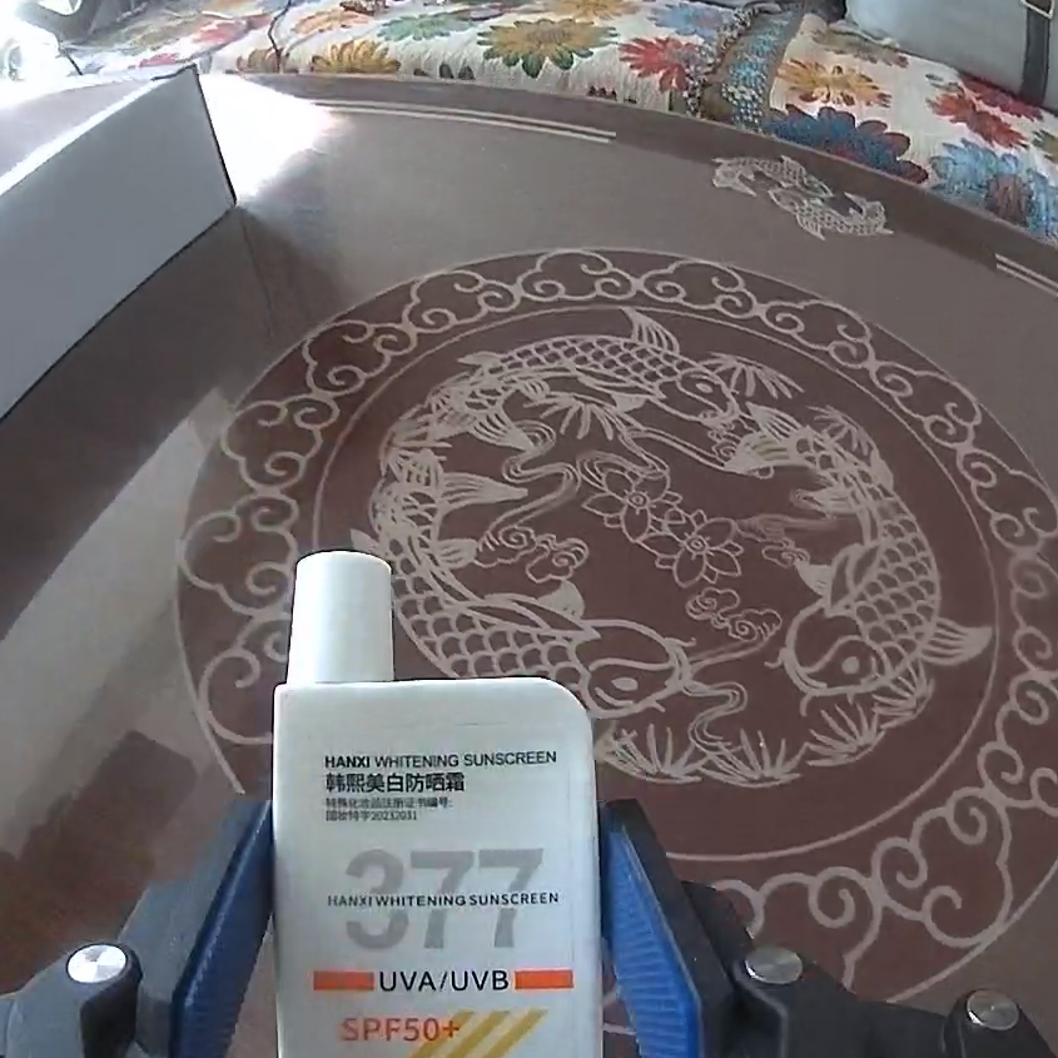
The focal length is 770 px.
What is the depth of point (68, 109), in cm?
37.5
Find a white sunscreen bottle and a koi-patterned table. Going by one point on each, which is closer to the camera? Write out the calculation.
White sunscreen bottle: pixel (436, 1011), depth ≈ 10.0 cm
Koi-patterned table: pixel (666, 458), depth ≈ 27.4 cm
Compare the depths: 10.0 < 27.4
Answer: white sunscreen bottle
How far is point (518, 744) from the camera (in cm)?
11.3
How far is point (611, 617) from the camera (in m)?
0.24
